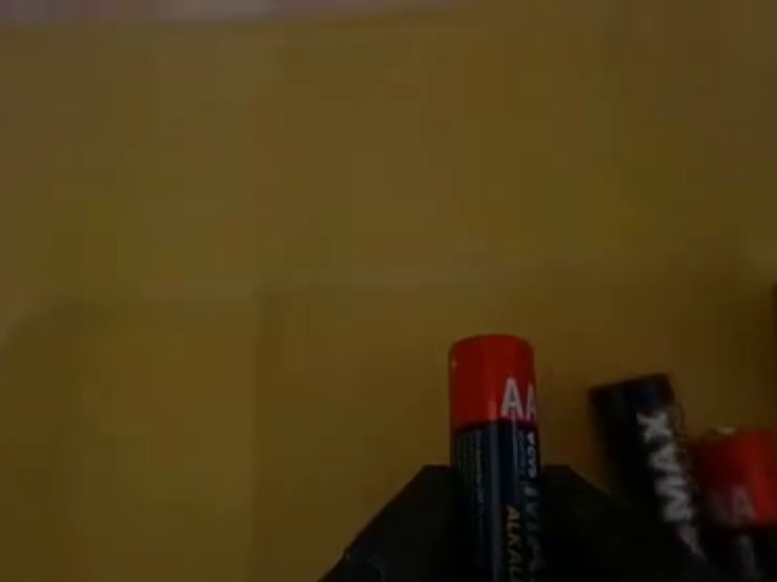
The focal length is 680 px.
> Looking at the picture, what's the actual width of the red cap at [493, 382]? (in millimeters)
11 mm
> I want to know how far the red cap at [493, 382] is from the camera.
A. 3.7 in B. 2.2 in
A
